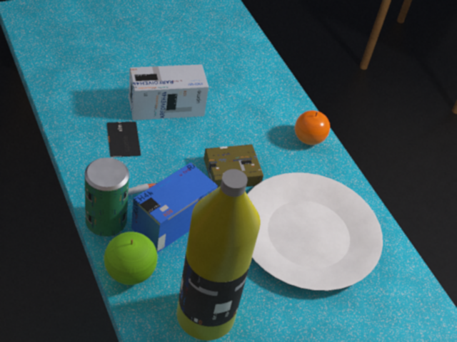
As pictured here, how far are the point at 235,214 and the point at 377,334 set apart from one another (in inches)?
14.71

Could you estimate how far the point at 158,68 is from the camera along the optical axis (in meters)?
1.343

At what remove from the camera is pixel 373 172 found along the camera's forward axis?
8.009 ft

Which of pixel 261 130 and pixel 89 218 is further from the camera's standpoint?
pixel 261 130

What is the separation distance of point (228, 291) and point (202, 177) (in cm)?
25.1

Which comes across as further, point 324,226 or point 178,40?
point 178,40

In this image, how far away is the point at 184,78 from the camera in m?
1.334

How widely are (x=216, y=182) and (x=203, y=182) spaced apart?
8.2 centimetres

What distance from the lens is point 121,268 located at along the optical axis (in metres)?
1.067

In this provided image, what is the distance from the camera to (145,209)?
43.98 inches

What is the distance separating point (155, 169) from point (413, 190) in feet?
4.433

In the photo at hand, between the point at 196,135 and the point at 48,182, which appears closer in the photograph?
the point at 196,135

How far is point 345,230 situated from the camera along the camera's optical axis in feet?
4.061

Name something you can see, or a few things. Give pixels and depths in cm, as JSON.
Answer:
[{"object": "plate", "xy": [315, 231], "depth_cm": 122.7}, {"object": "box", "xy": [167, 92], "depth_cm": 131.4}]

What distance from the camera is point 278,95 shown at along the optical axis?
144.9 cm

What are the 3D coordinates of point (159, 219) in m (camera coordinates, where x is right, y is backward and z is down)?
(-0.104, -1.108, 0.073)

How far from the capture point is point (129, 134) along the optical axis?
1.324 m

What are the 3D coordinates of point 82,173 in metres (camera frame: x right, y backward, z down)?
(-0.248, -1.250, 0.004)
